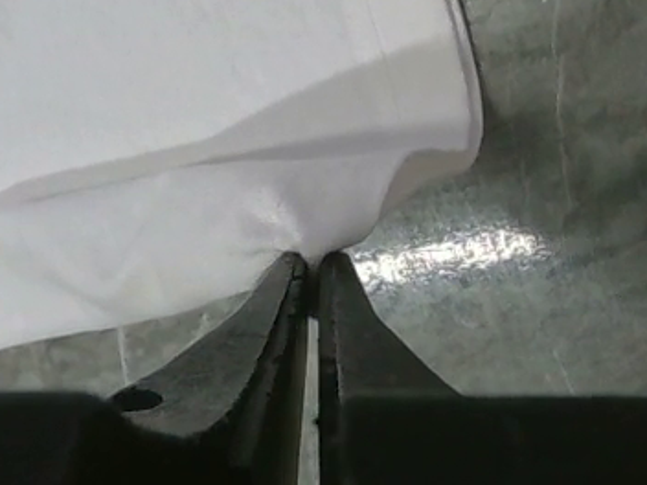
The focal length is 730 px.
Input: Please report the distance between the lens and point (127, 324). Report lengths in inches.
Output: around 10.0 inches
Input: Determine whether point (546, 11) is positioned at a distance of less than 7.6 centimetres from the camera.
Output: nope
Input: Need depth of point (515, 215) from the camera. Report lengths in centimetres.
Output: around 17.5 centimetres
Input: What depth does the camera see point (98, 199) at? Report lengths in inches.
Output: around 9.4 inches
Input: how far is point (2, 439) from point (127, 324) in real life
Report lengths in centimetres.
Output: around 22.7 centimetres
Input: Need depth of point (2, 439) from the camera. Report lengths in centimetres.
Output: around 3.4 centimetres
